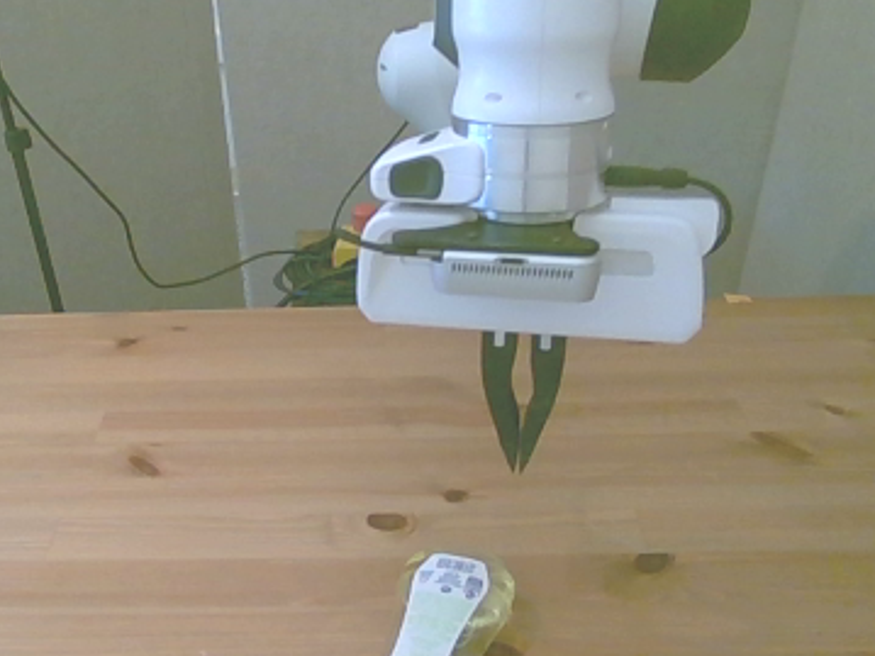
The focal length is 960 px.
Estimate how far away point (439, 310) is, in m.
0.566
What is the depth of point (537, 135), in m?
0.485
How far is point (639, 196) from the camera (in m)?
0.522
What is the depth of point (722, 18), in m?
0.532
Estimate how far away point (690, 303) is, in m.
0.523
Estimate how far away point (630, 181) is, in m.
0.518
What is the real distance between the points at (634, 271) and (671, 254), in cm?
2.1
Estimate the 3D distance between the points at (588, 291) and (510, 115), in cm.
11.2
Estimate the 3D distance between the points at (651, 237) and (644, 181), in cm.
3.1
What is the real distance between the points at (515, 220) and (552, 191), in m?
0.029
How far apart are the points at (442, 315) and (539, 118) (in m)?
0.133
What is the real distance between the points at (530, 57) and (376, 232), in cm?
13.0
